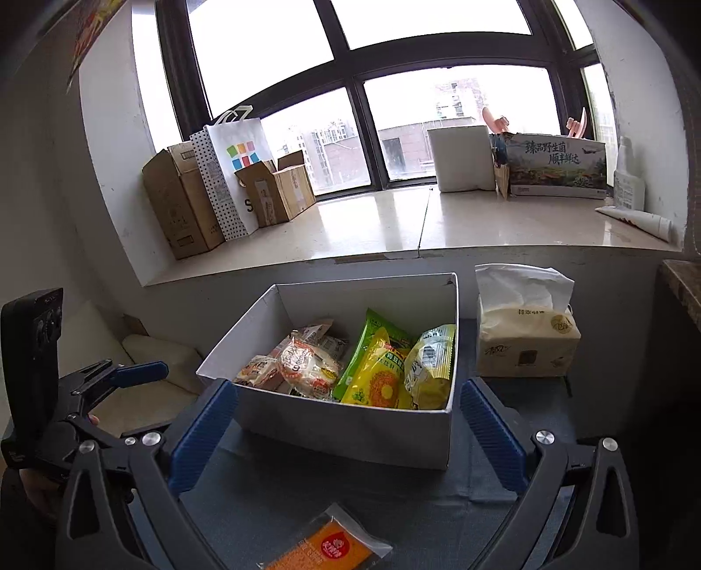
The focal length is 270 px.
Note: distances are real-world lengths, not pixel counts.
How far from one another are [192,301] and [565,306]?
32.10 inches

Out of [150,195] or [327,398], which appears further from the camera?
[150,195]

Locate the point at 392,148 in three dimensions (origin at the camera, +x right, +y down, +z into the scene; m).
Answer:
(0.162, -0.535, 0.808)

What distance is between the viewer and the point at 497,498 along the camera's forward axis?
182mm

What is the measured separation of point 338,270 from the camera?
17.92 inches

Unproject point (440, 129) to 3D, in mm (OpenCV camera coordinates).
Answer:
(242, -445, 552)

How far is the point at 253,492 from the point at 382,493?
0.16 m

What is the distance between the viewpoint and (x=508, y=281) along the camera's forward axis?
0.924ft

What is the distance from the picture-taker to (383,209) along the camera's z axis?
630 mm

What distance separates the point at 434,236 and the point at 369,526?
41.8 cm

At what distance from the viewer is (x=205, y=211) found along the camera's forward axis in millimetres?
762

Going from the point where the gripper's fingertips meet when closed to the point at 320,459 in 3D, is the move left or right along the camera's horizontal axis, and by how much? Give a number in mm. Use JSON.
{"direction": "left", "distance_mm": 31}

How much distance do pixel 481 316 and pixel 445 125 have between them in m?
0.74

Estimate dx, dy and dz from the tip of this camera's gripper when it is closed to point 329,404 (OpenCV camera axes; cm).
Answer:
(-1.4, 4.6, 8.1)

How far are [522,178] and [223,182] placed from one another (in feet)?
2.75

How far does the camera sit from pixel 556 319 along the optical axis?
0.25m

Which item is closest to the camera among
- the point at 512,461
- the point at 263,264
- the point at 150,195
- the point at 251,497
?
the point at 512,461

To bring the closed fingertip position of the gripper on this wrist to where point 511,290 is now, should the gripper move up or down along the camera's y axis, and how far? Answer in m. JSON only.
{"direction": "up", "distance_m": 0.052}

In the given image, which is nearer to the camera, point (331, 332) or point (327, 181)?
point (331, 332)

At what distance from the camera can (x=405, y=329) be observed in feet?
1.27

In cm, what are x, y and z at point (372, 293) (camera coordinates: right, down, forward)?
(3.8, -1.5, 38.0)

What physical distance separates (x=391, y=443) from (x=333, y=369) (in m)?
0.13

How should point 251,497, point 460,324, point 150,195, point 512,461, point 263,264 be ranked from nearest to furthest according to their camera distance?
point 512,461 < point 251,497 < point 460,324 < point 263,264 < point 150,195

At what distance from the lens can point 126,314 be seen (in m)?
0.98

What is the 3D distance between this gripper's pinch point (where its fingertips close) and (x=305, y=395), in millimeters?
182

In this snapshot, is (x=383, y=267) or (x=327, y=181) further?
(x=327, y=181)

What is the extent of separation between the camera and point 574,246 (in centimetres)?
28.7
